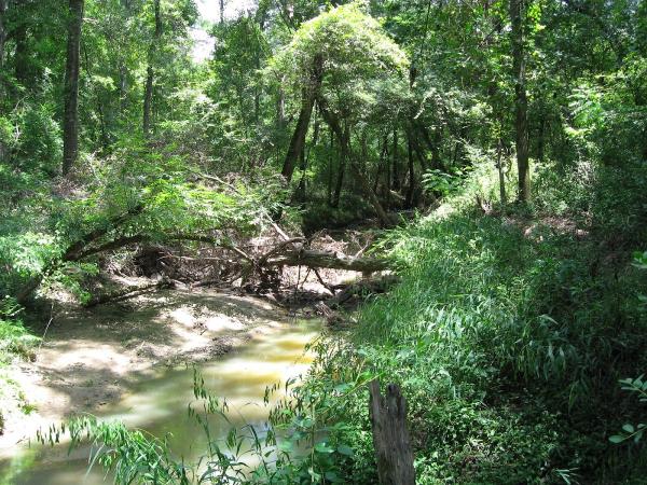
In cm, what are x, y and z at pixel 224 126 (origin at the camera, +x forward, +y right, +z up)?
(1789, -328, 385)

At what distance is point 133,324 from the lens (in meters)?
8.85

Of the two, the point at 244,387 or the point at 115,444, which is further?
the point at 244,387

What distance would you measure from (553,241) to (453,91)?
10263 millimetres

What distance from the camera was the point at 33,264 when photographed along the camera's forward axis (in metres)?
6.39

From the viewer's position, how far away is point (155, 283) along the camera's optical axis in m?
10.9

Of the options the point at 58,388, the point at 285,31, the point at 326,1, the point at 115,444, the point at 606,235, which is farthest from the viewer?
the point at 285,31

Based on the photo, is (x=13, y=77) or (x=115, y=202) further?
(x=13, y=77)

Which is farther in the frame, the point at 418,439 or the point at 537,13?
the point at 537,13

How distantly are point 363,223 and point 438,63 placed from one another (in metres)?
10.5

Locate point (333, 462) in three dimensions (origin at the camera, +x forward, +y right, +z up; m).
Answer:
(3.82, 0.07, -1.56)

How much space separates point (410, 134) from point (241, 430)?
16.6 m

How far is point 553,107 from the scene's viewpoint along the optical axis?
1402cm

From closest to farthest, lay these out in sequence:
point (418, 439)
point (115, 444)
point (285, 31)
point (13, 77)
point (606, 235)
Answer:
1. point (115, 444)
2. point (418, 439)
3. point (606, 235)
4. point (13, 77)
5. point (285, 31)

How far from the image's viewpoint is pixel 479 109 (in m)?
15.5

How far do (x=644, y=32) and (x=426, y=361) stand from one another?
23.9ft

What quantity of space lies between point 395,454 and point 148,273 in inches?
393

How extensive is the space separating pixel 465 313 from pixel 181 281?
7.84 meters

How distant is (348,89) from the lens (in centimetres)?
1489

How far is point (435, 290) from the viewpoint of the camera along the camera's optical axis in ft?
21.9

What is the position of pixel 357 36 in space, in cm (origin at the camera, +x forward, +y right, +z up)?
(1373, 87, 527)

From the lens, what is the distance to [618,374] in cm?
440

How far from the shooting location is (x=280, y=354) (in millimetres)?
8219
